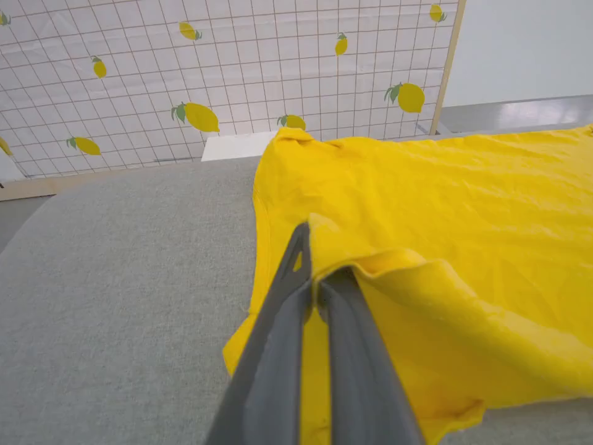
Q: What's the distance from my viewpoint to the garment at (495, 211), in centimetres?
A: 26.0 cm.
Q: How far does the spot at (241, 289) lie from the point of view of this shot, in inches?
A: 9.1 in.
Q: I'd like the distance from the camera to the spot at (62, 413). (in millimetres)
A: 181 mm.
